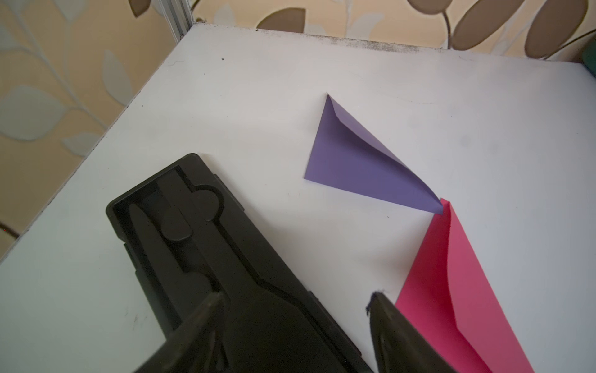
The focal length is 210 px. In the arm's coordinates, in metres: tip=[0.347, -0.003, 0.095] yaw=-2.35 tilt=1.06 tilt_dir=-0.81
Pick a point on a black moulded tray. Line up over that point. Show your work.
Black moulded tray: at (272, 315)
Spot straight below the gripper: (293, 314)
Gap right in the picture ≈ -0.016 m
Gap up in the picture ≈ -0.001 m
Picture right, in the arm's axes = (cos(yaw), sin(yaw)) = (cos(-2.35), sin(-2.35)) = (-0.703, -0.711)
Picture up, in the arm's axes = (-sin(yaw), cos(yaw)) = (0.711, -0.703)
Move = gap right × picture right + gap up × picture up = -0.016 × (-0.703, -0.711) + (-0.001) × (0.711, -0.703) = (0.011, 0.012) m
Target = tip + move = (0.347, -0.003) + (0.011, 0.012) = (0.358, 0.009) m
Length of the move = √(0.011² + 0.012²) = 0.016 m
Lined up already (within 0.02 m)? 0.016 < 0.02, so yes
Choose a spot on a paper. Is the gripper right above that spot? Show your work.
Paper: at (431, 305)
Spot straight below the gripper: (293, 314)
Gap right in the picture ≈ 0.113 m
Gap up in the picture ≈ 0.006 m
Picture right, in the arm's axes = (cos(yaw), sin(yaw)) = (cos(-2.35), sin(-2.35)) = (-0.703, -0.711)
Picture up, in the arm's axes = (-sin(yaw), cos(yaw)) = (0.711, -0.703)
Move = gap right × picture right + gap up × picture up = 0.113 × (-0.703, -0.711) + 0.006 × (0.711, -0.703) = (-0.075, -0.085) m
Target = tip + move = (0.347, -0.003) + (-0.075, -0.085) = (0.272, -0.088) m
Length of the move = √((-0.075)² + (-0.085)²) = 0.113 m
Lined up (within 0.02 m)? 0.113 ≥ 0.02, so no
